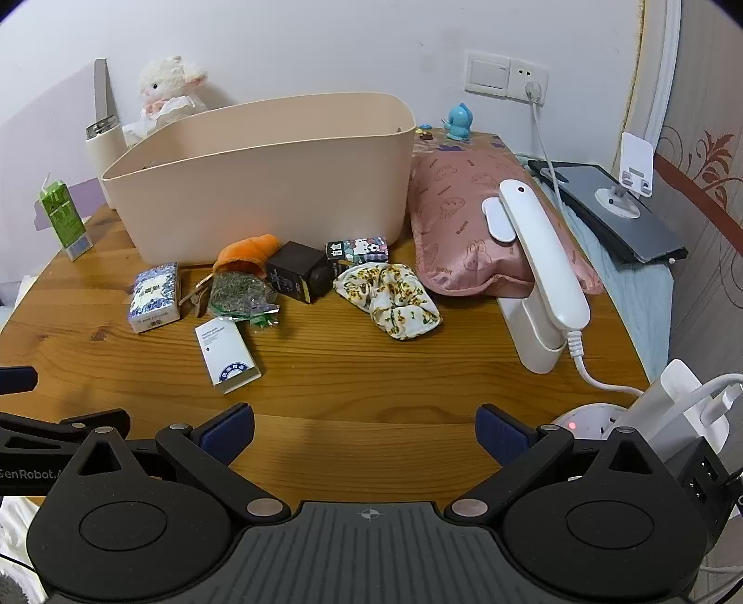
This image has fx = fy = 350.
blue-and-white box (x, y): (156, 298)
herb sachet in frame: true
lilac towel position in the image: not found
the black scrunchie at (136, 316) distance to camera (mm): black scrunchie not visible
